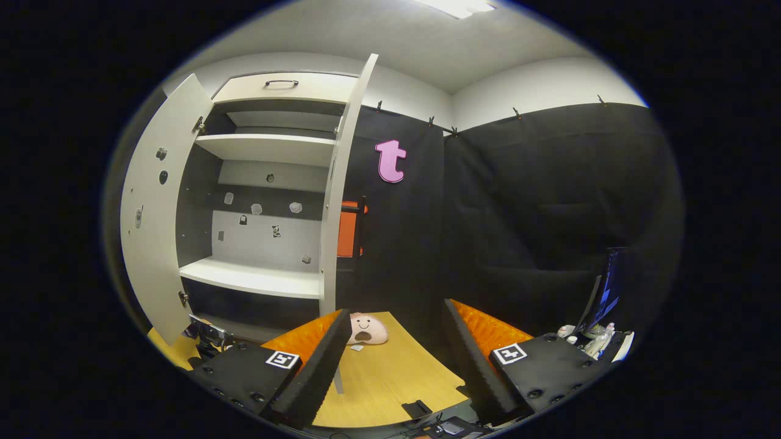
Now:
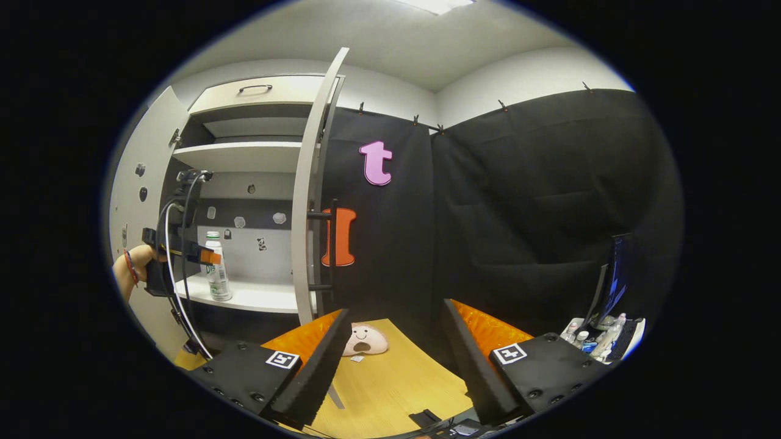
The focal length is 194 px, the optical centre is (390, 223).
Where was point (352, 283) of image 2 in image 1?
[358, 275]
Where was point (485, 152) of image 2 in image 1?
[496, 158]
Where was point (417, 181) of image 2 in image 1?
[428, 181]
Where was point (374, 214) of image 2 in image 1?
[385, 210]
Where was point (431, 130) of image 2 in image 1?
[445, 132]
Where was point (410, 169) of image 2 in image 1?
[422, 169]
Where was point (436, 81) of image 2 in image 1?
[453, 83]
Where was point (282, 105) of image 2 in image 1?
[307, 101]
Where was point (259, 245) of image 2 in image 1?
[274, 232]
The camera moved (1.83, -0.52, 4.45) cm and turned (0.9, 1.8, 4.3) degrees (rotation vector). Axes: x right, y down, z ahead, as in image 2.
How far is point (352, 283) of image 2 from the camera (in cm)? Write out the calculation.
Match in image 1: (358, 275)
Lens distortion: too large to triangulate
Depth ≈ 93.8 cm
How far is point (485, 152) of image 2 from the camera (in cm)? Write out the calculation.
Match in image 1: (496, 158)
Lens distortion: too large to triangulate
Depth ≈ 92.6 cm
